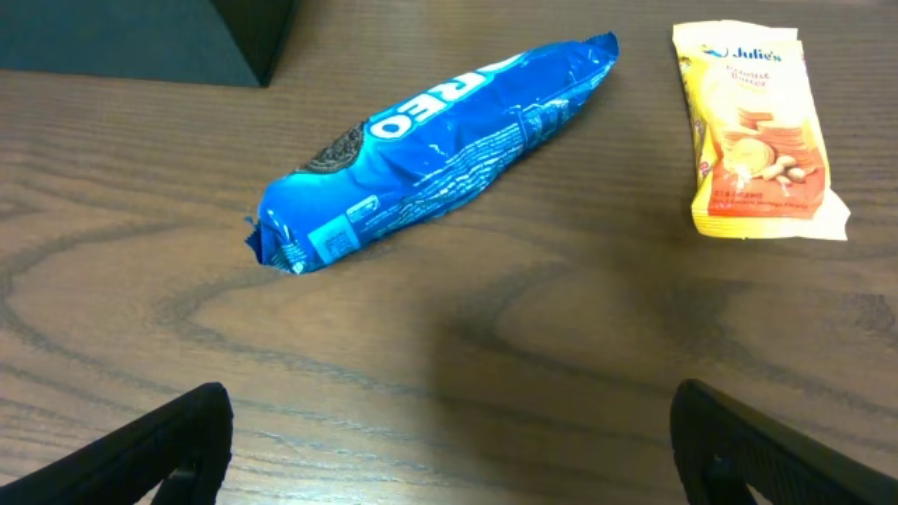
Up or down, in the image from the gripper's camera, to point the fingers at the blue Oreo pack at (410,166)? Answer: Up
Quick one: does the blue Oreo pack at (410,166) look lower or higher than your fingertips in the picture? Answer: Higher
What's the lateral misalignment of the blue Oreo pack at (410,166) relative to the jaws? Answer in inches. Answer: 0.6 in left
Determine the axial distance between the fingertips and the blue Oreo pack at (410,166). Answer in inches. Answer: 4.6 in
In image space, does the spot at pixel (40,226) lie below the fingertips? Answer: No
